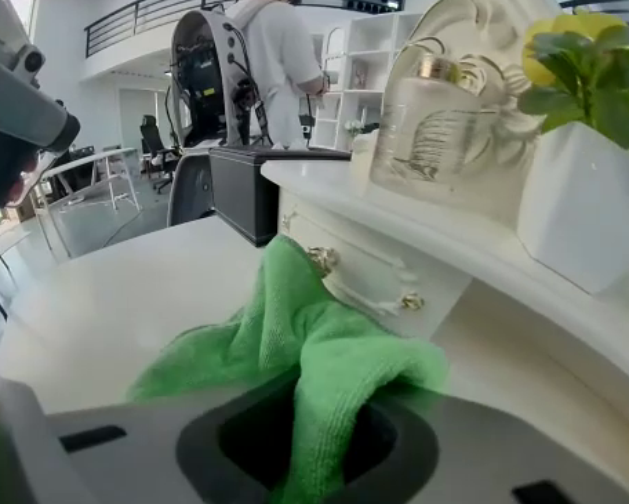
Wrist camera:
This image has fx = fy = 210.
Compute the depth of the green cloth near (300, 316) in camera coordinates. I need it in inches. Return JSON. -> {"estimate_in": 4.5}
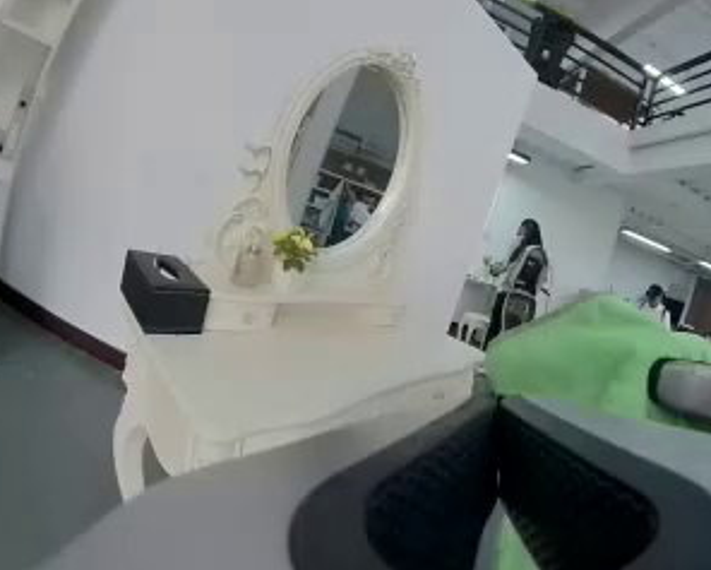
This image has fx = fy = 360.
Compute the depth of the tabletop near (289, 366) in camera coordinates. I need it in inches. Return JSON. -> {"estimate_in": 31.6}
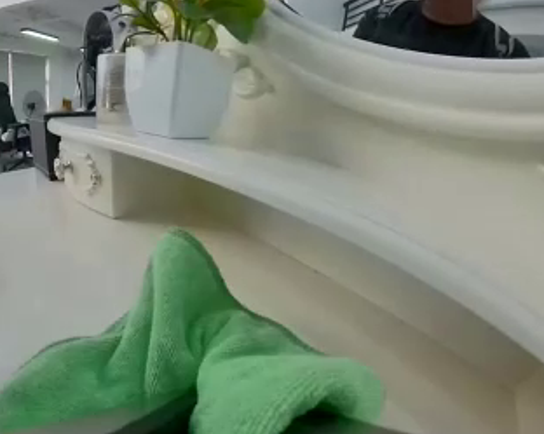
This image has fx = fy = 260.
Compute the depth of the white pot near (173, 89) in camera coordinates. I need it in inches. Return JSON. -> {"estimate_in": 6.7}
